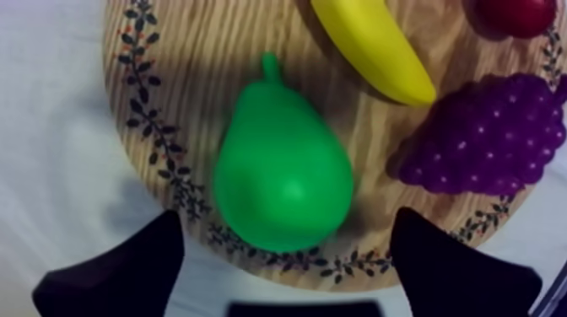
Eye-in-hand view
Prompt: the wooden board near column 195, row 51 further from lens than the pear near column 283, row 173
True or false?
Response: True

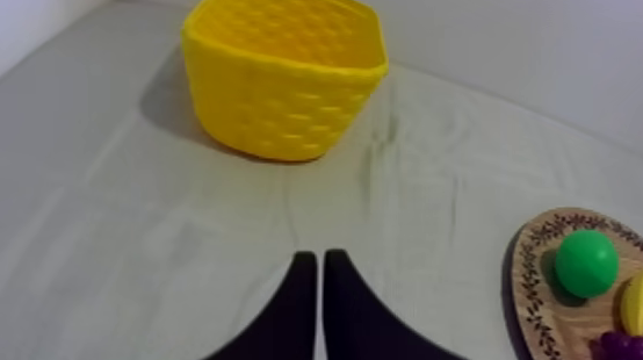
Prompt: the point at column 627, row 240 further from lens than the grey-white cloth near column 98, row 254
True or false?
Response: True

